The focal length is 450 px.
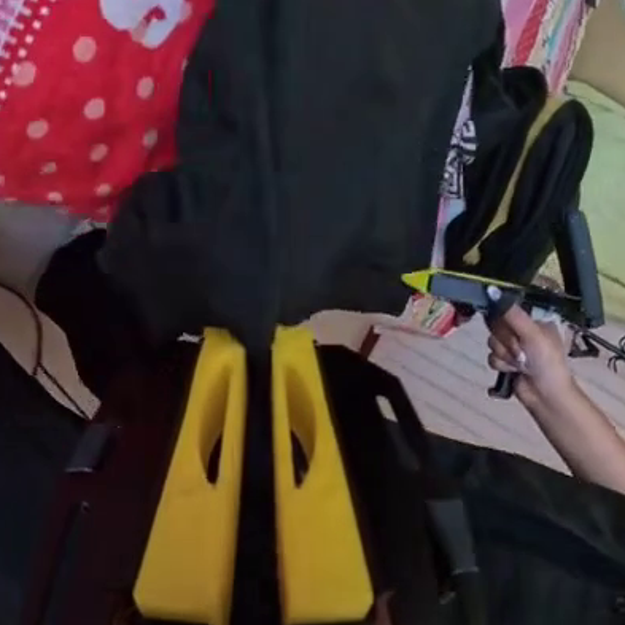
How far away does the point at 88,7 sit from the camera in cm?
10.6

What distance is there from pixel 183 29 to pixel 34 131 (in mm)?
61

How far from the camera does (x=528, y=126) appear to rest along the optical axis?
0.577m

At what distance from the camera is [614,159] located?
1827 millimetres

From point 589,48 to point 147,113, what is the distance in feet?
7.463

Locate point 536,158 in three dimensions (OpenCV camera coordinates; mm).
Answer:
(309, -212, 561)

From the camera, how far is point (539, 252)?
59.6cm

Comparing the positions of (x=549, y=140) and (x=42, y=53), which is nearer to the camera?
(x=42, y=53)

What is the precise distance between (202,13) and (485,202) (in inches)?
20.94

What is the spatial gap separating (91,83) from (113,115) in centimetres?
1.5

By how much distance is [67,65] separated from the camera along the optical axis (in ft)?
0.371

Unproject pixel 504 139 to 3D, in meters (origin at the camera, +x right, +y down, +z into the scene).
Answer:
(0.271, -0.242, 0.577)

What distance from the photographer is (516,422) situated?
7.894 feet

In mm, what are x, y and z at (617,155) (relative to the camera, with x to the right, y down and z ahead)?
(1469, -760, 1821)

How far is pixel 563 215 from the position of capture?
1.864ft

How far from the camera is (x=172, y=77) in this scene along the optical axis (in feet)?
0.466

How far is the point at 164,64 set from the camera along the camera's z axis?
0.447 ft
